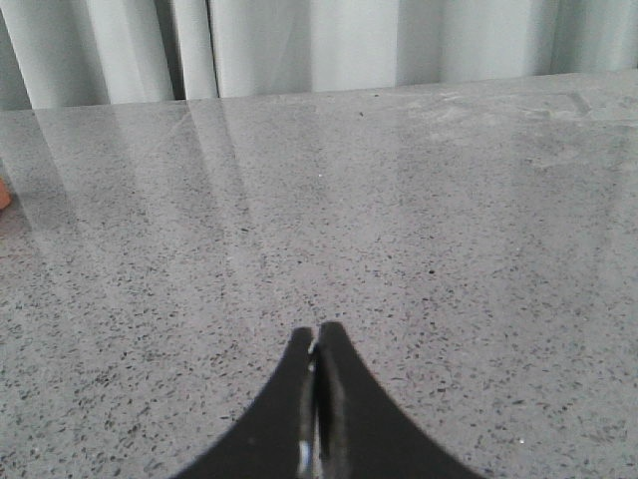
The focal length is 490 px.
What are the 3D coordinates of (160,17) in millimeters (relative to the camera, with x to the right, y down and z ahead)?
(-192, -261, 616)

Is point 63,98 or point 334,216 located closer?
point 334,216

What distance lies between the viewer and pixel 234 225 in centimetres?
33.2

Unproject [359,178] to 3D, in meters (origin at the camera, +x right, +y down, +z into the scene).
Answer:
(0.034, -0.039, 0.385)

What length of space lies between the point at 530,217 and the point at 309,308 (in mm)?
160

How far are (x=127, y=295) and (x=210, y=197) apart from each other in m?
0.125

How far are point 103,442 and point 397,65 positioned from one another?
0.551 meters

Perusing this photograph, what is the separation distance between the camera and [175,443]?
0.184 meters

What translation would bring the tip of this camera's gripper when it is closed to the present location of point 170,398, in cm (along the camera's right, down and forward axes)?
(-6.2, 3.8, 8.6)

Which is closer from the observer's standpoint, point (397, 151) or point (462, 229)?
point (462, 229)

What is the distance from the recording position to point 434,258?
277 millimetres

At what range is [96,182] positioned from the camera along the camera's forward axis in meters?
0.418

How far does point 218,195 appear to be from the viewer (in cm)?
37.7

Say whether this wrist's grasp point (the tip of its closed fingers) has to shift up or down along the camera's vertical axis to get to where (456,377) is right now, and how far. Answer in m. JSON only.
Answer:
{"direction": "down", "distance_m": 0.029}

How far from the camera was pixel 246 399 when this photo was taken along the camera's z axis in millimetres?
199

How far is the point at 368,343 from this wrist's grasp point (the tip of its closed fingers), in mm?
109

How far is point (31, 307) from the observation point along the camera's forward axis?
266mm

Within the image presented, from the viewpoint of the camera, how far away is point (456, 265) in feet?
0.884

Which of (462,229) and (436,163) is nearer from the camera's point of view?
(462,229)

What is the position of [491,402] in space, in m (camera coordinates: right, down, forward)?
(0.067, 0.066, 0.188)

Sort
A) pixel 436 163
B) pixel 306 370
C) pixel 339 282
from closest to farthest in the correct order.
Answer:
pixel 306 370
pixel 339 282
pixel 436 163

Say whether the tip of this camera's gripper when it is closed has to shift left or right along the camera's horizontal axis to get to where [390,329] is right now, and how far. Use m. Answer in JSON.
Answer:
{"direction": "right", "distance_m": 0.032}

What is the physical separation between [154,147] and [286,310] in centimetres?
30.8

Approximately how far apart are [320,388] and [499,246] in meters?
0.220

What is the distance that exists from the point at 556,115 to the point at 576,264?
0.268 m

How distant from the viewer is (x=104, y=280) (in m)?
0.284

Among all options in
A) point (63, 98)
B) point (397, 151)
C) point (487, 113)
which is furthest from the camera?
point (63, 98)
